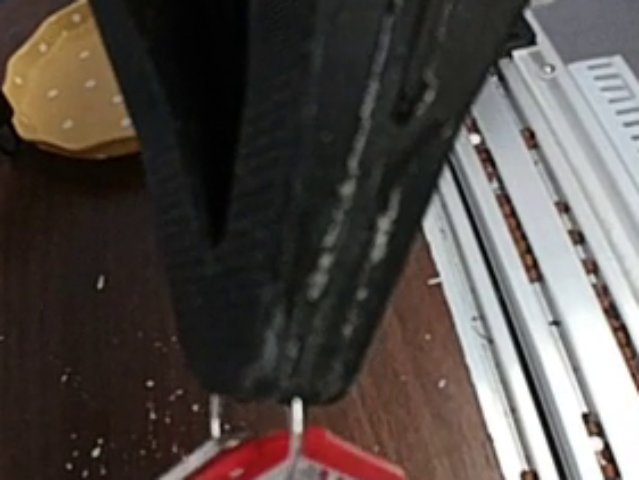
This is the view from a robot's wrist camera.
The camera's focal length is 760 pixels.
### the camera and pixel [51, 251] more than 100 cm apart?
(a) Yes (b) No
(b)

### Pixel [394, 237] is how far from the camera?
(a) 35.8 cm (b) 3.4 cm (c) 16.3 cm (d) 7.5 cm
(d)

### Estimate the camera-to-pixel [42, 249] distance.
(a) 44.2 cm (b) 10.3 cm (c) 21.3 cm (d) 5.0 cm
(a)

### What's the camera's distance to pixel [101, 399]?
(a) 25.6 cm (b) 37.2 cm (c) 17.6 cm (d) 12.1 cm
(b)

